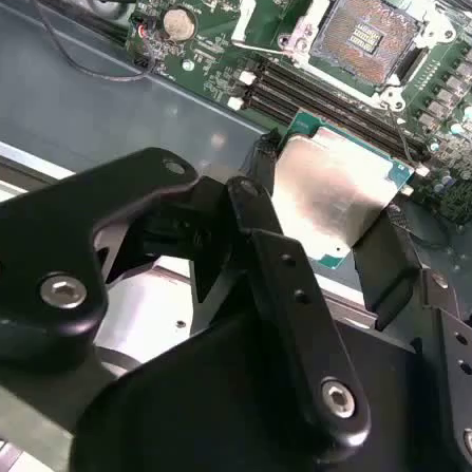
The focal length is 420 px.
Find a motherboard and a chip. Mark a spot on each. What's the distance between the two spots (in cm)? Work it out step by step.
Motherboard: pixel (468, 71), depth ~ 28.3 cm
Chip: pixel (364, 38), depth ~ 27.7 cm
Offset across the image ~ 7.4 cm
Depth offset = 28.3 - 27.7 = 0.6 cm
Distance = sqrt(offset across the image**2 + depth offset**2) = sqrt(7.4**2 + 0.6**2) = 7.4 cm
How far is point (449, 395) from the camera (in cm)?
7.6
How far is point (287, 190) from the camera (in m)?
0.144
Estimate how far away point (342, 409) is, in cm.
6.3
